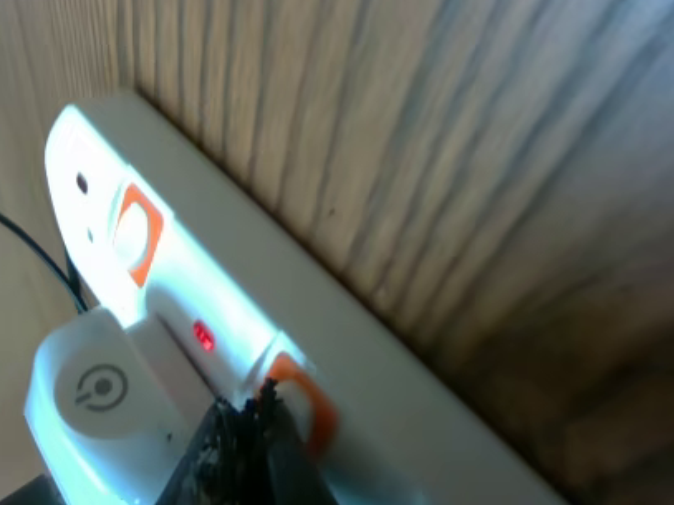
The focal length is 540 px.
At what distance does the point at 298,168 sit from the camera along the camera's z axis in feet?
0.34

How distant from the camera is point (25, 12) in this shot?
179mm

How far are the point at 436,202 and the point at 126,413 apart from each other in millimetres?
68

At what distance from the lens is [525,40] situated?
64mm

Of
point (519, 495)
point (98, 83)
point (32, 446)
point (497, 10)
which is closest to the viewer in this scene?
point (497, 10)

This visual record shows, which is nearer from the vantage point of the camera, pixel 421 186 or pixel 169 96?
pixel 421 186

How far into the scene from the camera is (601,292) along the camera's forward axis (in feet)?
0.23

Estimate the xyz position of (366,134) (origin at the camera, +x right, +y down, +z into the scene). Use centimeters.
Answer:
(0.4, -1.9, 8.7)

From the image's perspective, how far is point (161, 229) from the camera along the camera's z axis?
0.11m

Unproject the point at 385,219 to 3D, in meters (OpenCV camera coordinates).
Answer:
(0.008, -0.006, 0.092)

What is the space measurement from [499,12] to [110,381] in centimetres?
9.1

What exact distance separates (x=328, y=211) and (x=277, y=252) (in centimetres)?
1.4

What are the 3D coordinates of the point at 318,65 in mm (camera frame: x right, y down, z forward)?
(-3, -31, 88)

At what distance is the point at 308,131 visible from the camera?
0.10m

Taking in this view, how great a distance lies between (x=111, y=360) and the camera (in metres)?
0.10

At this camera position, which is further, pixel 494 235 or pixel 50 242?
pixel 50 242

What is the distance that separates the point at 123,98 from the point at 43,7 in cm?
6.9

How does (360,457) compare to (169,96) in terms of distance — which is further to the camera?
(169,96)

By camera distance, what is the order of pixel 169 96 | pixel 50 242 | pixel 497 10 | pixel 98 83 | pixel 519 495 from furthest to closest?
1. pixel 50 242
2. pixel 98 83
3. pixel 169 96
4. pixel 519 495
5. pixel 497 10

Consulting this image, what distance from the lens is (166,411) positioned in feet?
0.33

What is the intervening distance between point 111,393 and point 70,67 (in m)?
0.12

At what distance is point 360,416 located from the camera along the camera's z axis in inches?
3.49
